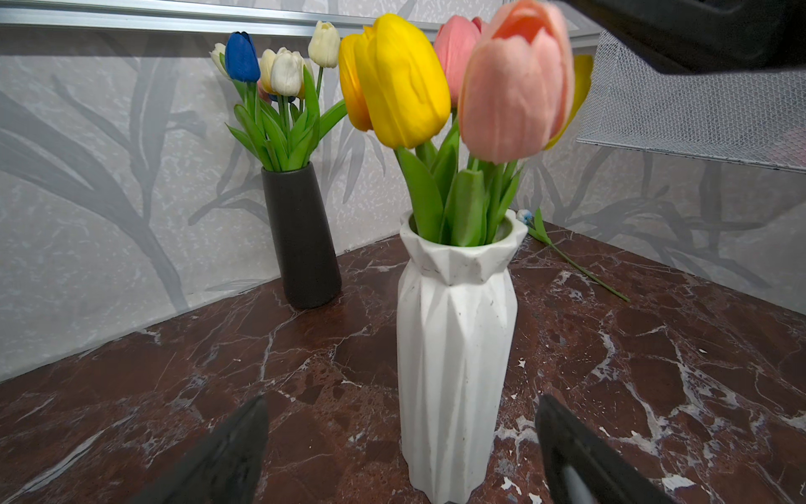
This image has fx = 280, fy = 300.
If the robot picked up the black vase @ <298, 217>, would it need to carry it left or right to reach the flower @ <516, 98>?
Right.
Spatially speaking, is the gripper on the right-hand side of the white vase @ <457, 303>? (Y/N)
N.
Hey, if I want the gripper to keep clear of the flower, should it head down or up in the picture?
Down.
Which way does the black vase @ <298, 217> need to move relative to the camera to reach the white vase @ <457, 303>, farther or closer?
Closer.
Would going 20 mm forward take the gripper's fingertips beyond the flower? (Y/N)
N.
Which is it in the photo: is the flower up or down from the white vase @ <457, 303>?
Up.
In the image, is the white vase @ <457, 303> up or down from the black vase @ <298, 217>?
Down.
